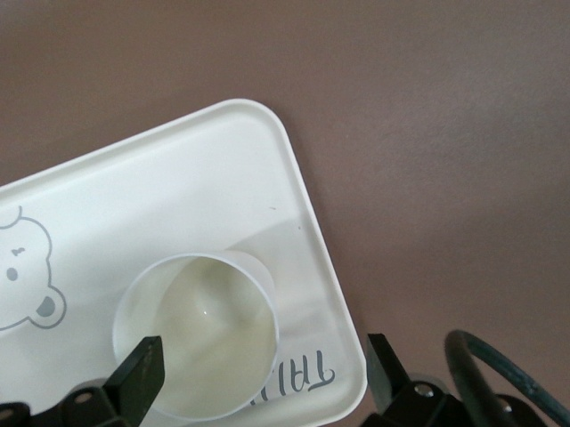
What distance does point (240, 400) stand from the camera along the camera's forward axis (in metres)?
0.154

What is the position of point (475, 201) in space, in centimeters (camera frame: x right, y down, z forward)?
(12.5, -0.9, 22.7)

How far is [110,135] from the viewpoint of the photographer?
0.791 feet

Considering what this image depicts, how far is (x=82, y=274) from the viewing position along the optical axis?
9.58 inches

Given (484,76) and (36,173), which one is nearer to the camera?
(484,76)

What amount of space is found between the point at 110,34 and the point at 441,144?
0.240 meters

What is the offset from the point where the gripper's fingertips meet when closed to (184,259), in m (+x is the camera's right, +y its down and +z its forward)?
(-0.046, -0.035, 0.028)

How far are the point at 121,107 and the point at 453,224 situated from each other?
0.242 m

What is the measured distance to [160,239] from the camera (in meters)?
0.239

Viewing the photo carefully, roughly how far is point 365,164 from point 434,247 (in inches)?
2.85

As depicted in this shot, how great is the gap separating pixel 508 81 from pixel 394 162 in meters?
0.091

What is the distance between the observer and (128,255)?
24.1 cm

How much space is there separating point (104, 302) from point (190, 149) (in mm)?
125

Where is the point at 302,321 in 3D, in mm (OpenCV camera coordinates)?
(10, 72, 234)

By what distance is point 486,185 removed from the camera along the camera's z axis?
226 mm

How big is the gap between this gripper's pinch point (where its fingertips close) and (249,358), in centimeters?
3.5

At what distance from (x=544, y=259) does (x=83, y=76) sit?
339mm

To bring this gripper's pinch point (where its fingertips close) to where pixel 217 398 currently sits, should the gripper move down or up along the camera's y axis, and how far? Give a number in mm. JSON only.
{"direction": "down", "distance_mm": 27}

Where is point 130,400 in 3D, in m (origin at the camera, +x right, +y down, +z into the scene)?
(-0.054, 0.064, 0.118)

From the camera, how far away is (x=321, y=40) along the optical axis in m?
0.231

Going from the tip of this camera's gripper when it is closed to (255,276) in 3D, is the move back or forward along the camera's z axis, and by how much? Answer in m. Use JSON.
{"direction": "forward", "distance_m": 0.041}

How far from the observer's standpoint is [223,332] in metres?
0.227

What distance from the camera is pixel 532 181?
8.83 inches
